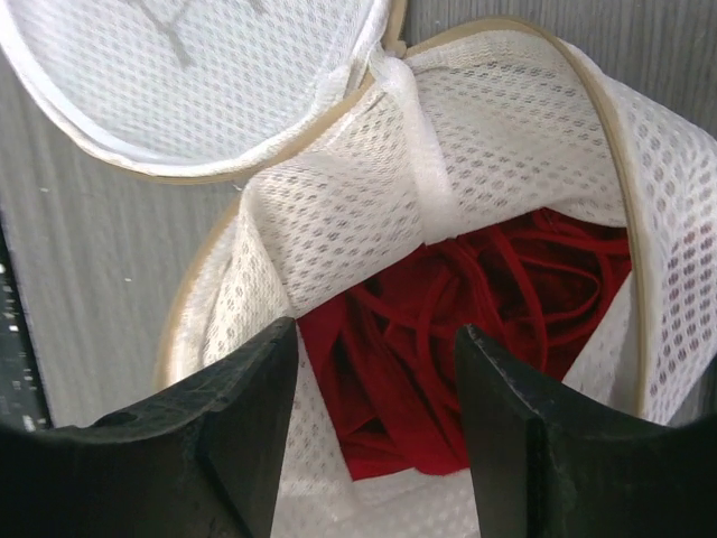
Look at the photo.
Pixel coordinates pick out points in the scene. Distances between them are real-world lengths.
### How much distance lies between the spot at (x=495, y=476) and the spot at (x=484, y=305), point to point?
~7.5 cm

### dist the spot at (x=121, y=286) to the spot at (x=161, y=410)?
~17.1 cm

### Which has more distance from the camera: the spot at (x=495, y=476) or the spot at (x=114, y=318)?
the spot at (x=114, y=318)

### The spot at (x=593, y=198) is how far from the camera?
~13.3 cm

### How far from the camera would you say the spot at (x=484, y=305) is?
~16.3 cm

### Quick one: the spot at (x=161, y=410) or the spot at (x=121, y=286), which is farther out from the camera?
the spot at (x=121, y=286)

### From where this photo was taken, how far away is the spot at (x=15, y=337)?
~25.2 cm

